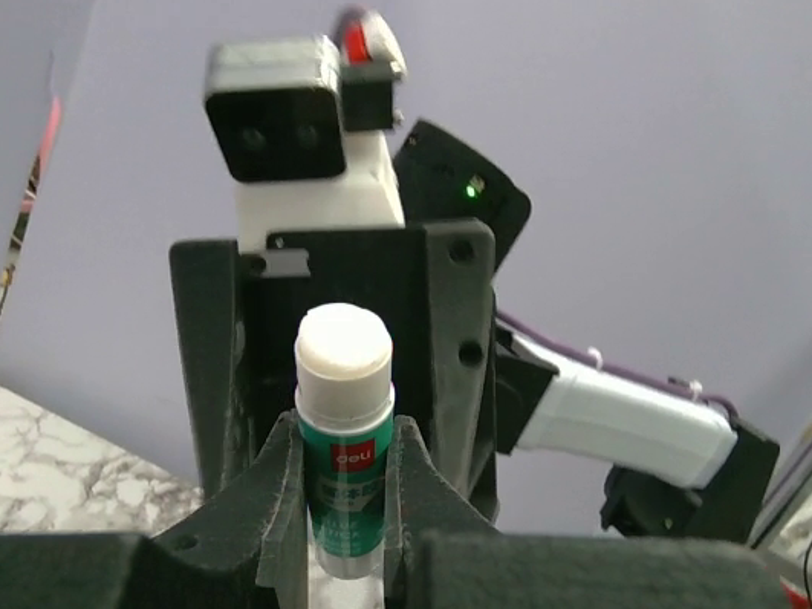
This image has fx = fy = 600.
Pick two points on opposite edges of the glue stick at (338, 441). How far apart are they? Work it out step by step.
Actual size ≈ 1.8 cm
Opposite edges: (303, 441), (390, 441)
Apparent size = 390 − 303 = 87 px
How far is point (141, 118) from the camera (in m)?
0.76
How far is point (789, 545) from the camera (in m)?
0.81
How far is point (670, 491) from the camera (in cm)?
44.3
